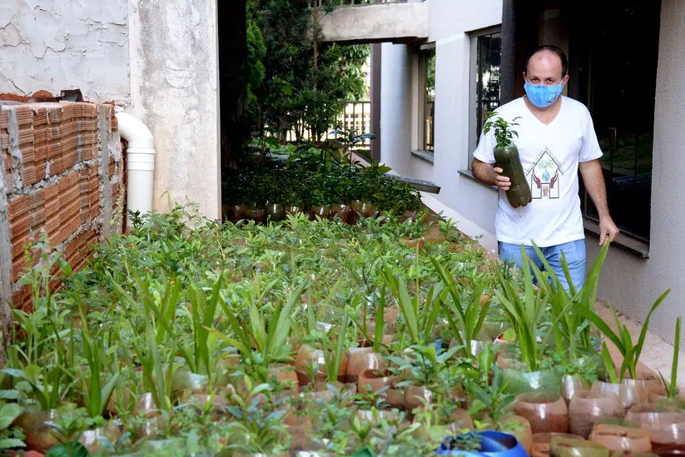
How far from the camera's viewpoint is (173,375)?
2085 millimetres

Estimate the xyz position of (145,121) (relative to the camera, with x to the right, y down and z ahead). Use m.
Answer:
(-1.08, -0.59, 5.04)

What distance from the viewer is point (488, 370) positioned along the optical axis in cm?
213

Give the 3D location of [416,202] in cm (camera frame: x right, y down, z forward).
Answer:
(58, -20, 717)

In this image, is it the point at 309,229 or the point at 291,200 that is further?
the point at 291,200

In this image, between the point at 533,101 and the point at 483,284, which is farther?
the point at 533,101

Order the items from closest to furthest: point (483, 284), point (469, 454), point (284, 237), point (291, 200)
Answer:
point (469, 454), point (483, 284), point (284, 237), point (291, 200)

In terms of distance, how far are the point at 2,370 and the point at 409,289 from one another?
1.50 m

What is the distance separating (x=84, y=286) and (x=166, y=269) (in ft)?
0.97

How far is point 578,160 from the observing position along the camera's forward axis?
14.6ft

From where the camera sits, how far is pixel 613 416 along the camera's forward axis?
1977 mm

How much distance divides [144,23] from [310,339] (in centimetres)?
312

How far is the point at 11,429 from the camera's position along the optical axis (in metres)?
1.90

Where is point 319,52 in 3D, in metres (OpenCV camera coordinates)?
(-0.42, -3.17, 16.54)

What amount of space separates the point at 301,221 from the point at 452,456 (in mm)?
3096

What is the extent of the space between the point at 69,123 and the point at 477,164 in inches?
76.3

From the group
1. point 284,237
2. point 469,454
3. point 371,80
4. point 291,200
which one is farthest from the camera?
point 371,80

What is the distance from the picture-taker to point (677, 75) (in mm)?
5585

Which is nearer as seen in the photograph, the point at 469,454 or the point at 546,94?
the point at 469,454

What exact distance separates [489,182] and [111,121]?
1.93 m

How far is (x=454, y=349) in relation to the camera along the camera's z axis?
220 cm

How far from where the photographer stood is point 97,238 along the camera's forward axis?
438 cm

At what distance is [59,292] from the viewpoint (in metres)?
3.20
